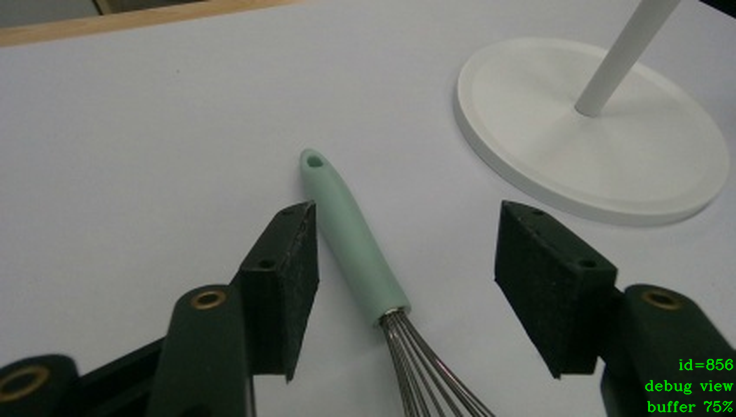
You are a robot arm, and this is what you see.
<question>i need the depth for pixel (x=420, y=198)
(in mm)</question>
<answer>242</answer>
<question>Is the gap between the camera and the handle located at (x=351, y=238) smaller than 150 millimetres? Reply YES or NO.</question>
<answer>NO</answer>
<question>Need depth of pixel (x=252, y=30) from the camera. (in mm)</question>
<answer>347</answer>
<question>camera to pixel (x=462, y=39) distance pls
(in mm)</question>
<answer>365</answer>
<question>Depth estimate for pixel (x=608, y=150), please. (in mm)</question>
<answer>276</answer>
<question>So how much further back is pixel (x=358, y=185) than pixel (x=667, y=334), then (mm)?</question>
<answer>187</answer>
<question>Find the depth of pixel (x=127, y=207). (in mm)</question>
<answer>221</answer>
